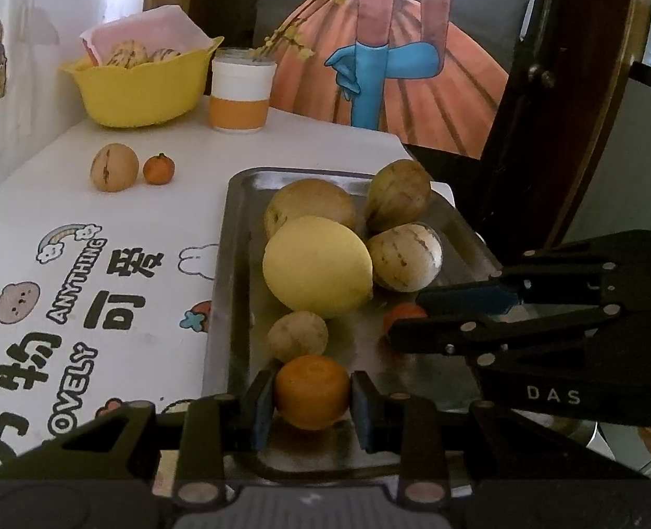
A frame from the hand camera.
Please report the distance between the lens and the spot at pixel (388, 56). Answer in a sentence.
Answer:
In camera coordinates, the spot at pixel (388, 56) has a depth of 0.743 metres.
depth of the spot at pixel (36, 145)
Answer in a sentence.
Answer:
From where the picture was taken, the spot at pixel (36, 145) is about 0.349 metres away.
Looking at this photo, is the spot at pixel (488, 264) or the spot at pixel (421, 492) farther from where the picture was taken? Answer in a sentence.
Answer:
Comparing how far the spot at pixel (488, 264) and the spot at pixel (421, 492) are from the camera, the farther is the spot at pixel (488, 264).
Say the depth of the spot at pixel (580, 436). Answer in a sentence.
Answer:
The camera is separated from the spot at pixel (580, 436) by 0.153 metres.
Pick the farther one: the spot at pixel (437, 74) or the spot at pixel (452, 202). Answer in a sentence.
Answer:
Of the spot at pixel (437, 74) and the spot at pixel (452, 202), the more distant from the viewpoint is the spot at pixel (437, 74).
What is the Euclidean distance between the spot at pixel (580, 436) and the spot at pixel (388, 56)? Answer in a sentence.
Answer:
distance from the spot at pixel (580, 436) to the spot at pixel (388, 56) is roughly 0.798 metres
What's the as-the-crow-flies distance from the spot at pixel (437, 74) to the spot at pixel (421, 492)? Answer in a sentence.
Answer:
The distance of the spot at pixel (437, 74) from the spot at pixel (421, 492) is about 0.891 metres.
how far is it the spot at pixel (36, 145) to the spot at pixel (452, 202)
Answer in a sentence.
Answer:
The Euclidean distance from the spot at pixel (36, 145) to the spot at pixel (452, 202) measures 0.483 metres.
